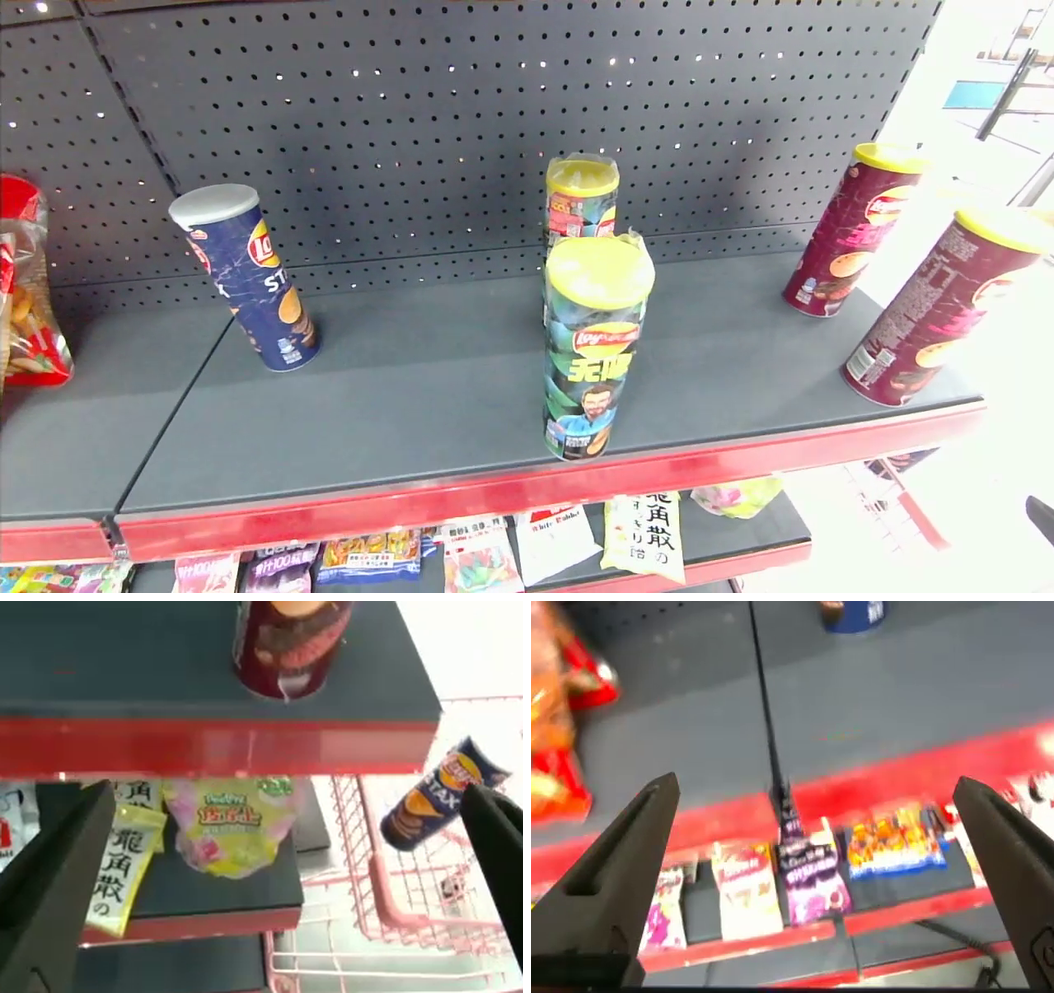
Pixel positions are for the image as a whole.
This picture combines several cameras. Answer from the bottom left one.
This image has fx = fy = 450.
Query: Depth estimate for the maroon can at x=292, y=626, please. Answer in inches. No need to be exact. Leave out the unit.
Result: 10
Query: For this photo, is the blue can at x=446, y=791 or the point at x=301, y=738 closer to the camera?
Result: point at x=301, y=738
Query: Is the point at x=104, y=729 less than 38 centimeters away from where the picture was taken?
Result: Yes
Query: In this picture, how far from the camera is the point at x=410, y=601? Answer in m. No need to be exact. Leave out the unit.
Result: 2.04
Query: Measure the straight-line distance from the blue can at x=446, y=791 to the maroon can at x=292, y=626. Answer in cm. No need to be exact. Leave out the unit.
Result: 36
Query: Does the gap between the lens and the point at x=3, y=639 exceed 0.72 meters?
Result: No
